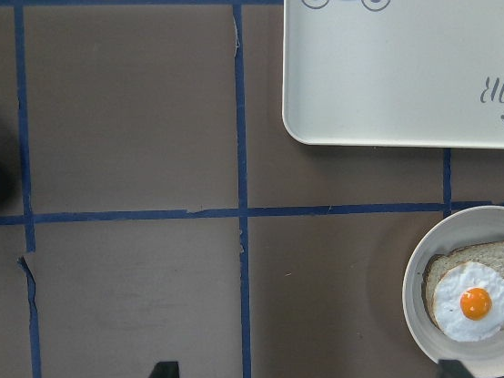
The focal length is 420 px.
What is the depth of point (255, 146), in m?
0.480
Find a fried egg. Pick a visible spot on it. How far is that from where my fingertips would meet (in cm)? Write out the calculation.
Where the fingertips would meet: pixel (304, 371), depth ≈ 16.0 cm
Fried egg: pixel (472, 298), depth ≈ 47.0 cm
Forward = object depth - fingertip depth = 47.0 - 16.0 = 31.0 cm
Right of the fingertips ≈ 21.1 cm
Down from the fingertips ≈ 2.9 cm
Straight-line distance = √(forward² + right² + down²) = √(31.0² + 21.1² + 2.9²) = 37.6 cm
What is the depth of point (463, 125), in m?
0.490
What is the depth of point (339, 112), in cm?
48.2
